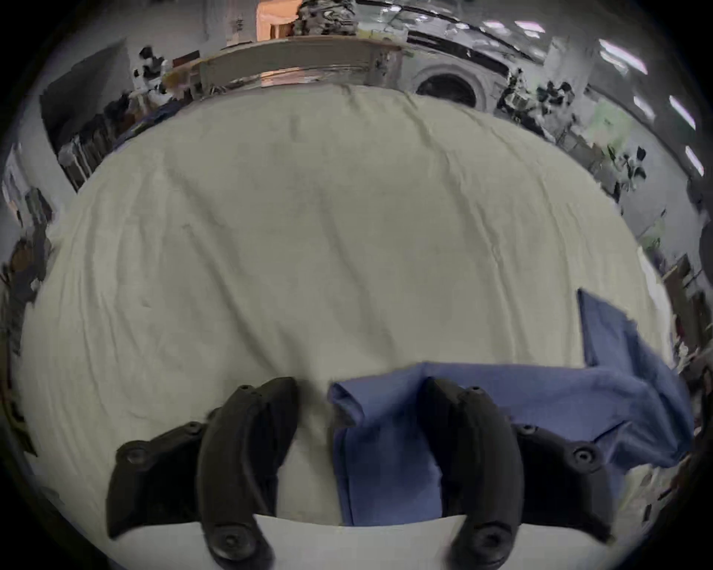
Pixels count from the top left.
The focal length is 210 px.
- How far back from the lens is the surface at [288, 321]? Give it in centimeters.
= 12.3
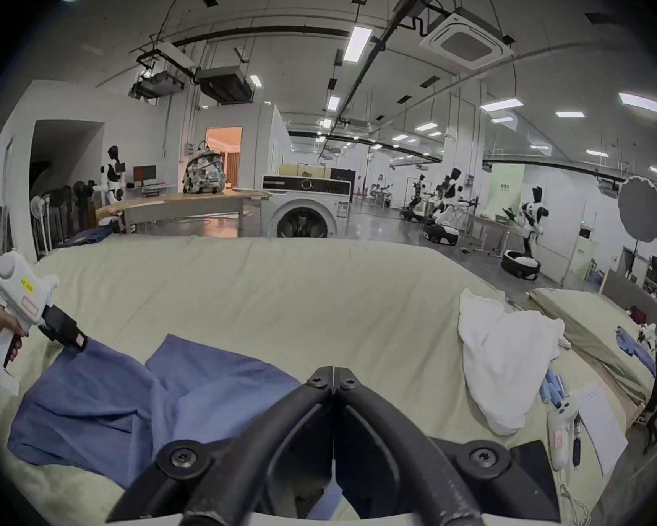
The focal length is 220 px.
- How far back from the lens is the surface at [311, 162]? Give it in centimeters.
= 743.8
